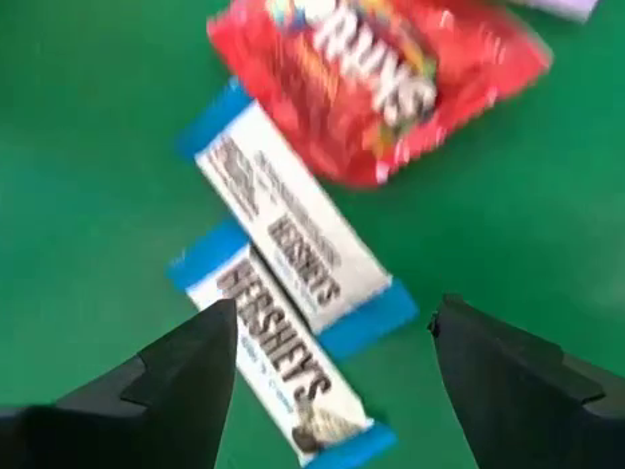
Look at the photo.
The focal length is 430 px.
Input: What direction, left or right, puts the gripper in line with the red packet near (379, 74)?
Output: right
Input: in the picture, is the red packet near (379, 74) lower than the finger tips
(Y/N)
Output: N
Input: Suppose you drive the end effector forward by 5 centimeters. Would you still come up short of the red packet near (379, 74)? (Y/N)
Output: N
